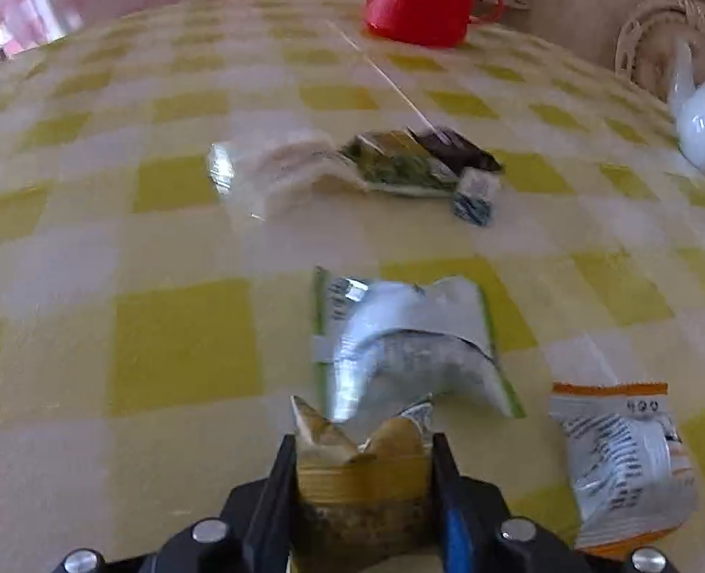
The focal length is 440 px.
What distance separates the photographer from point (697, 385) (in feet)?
0.559

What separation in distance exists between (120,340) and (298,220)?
0.330 ft

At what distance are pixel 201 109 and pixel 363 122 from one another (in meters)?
0.120

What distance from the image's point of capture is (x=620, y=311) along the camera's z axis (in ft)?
0.653

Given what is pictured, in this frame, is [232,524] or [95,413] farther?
[95,413]

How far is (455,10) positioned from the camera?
471mm

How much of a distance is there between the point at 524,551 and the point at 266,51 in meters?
0.472

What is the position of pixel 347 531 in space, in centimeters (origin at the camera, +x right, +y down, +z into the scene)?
(-0.2, 5.6, 9.0)

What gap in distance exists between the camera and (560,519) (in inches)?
4.76

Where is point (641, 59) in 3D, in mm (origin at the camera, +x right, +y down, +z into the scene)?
(817, -690, 948)

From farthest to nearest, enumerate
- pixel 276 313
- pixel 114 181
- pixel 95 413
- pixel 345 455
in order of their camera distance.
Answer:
1. pixel 114 181
2. pixel 276 313
3. pixel 95 413
4. pixel 345 455

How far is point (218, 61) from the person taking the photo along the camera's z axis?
38.0cm

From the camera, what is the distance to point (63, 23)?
2.335 ft

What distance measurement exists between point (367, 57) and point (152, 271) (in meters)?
0.356

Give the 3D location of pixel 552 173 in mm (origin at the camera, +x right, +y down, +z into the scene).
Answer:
(145, -86, 293)

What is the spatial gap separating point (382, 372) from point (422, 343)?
0.016 metres

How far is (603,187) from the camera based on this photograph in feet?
0.972

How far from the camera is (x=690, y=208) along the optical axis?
0.316 meters

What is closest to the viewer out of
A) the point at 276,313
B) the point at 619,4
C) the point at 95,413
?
the point at 95,413

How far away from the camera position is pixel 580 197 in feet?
0.910

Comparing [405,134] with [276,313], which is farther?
[405,134]

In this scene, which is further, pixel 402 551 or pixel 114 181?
pixel 114 181

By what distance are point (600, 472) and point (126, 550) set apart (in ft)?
0.495
